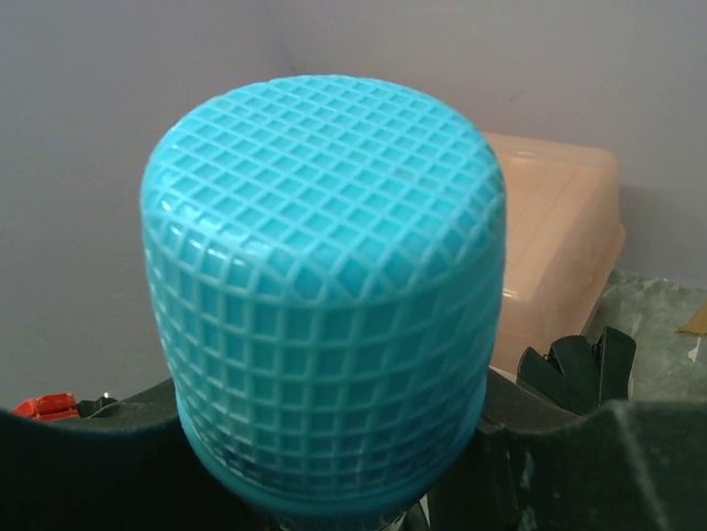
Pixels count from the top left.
Input: How far does the spot at (340,23) lie from the point of view of this shot in meters? No need to be exact. Tell me briefly.
Output: About 0.57 metres.
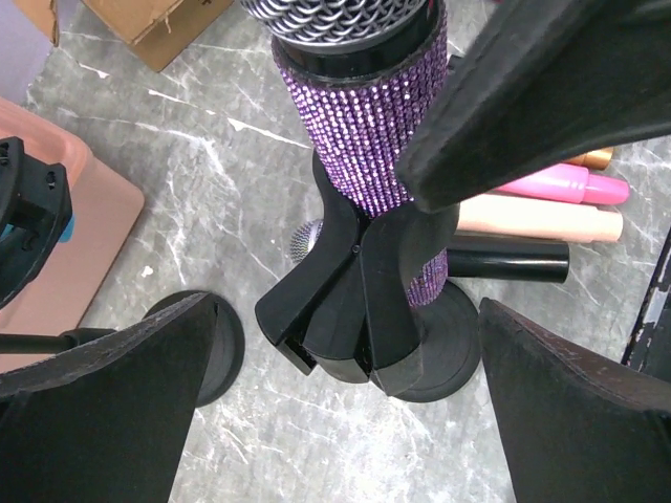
Input: How far does the spot at (281,93) lie from the point of view of this shot in meters? No need to be exact. Tell me briefly.
Output: About 0.48 metres.
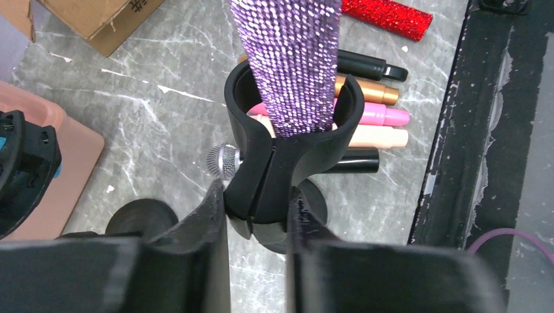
Input: How far does the spot at (326,25) lie from the point of view of this shot in meters? No need to be exact. Tell me briefly.
Output: About 0.10 metres.
